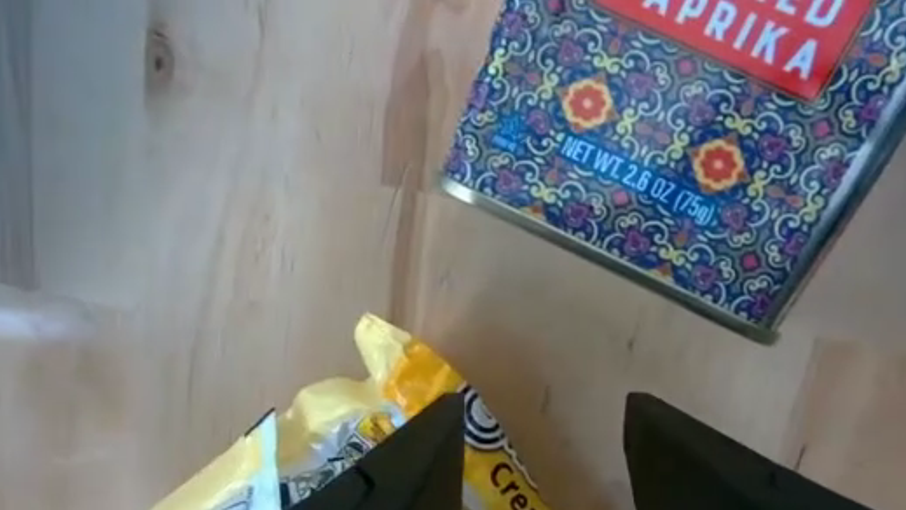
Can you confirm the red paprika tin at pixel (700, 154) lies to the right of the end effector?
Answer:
Yep
